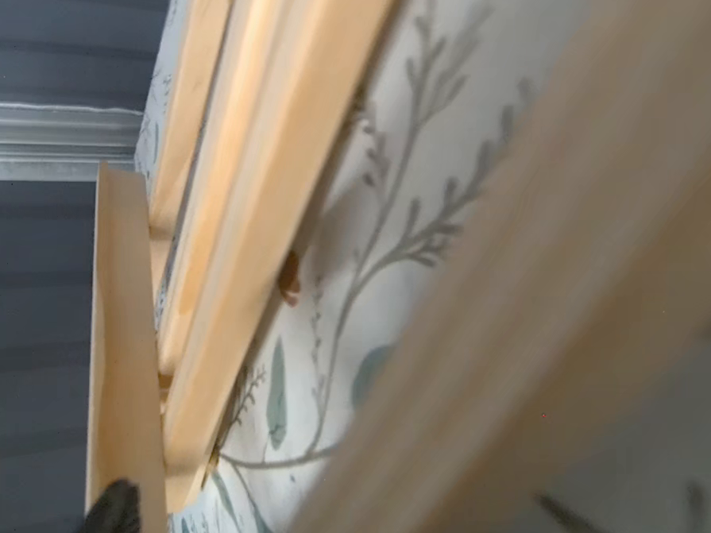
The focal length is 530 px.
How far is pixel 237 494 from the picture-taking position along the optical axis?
188mm

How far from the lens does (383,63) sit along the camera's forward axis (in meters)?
0.096

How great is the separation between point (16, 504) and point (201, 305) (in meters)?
0.324

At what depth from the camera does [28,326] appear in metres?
0.384

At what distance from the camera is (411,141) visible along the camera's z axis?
9.1 cm

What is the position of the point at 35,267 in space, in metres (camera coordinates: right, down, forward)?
(-0.259, 0.001, 0.396)

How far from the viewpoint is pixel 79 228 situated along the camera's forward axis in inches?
16.51

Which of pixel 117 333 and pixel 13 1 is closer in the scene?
pixel 117 333

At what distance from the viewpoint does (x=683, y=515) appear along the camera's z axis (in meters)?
0.060

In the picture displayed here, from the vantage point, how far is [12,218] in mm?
395

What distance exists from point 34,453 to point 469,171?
0.404m

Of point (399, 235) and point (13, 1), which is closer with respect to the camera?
point (399, 235)

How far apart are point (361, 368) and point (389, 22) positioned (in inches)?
2.44

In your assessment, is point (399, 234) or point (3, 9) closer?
point (399, 234)

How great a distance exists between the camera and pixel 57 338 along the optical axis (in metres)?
0.392

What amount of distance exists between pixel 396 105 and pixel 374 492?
0.188 feet

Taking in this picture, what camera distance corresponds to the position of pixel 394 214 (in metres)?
0.097

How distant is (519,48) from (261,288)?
8.3 cm

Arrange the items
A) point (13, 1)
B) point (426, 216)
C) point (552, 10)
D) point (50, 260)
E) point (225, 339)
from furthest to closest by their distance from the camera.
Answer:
1. point (50, 260)
2. point (13, 1)
3. point (225, 339)
4. point (426, 216)
5. point (552, 10)

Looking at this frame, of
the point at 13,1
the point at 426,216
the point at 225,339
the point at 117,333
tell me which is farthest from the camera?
the point at 13,1

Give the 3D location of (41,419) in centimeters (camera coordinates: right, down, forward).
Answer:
(-23.3, 10.6, 37.4)

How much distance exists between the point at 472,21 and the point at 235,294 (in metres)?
0.082

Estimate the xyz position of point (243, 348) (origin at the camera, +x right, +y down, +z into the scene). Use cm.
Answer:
(-3.2, 2.1, 14.9)
